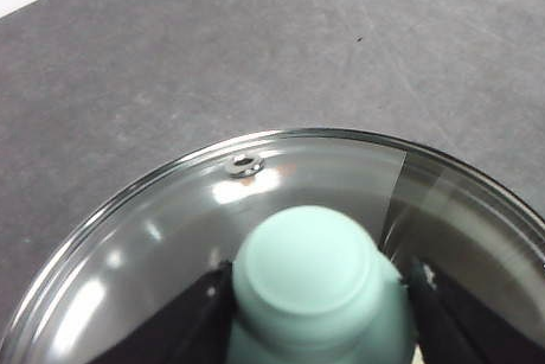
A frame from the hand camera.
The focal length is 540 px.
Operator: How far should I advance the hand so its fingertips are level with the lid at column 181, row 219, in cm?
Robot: The lid at column 181, row 219: 4.7 cm.
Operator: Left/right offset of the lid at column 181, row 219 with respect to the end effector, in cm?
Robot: Roughly 4.6 cm left for the lid at column 181, row 219.
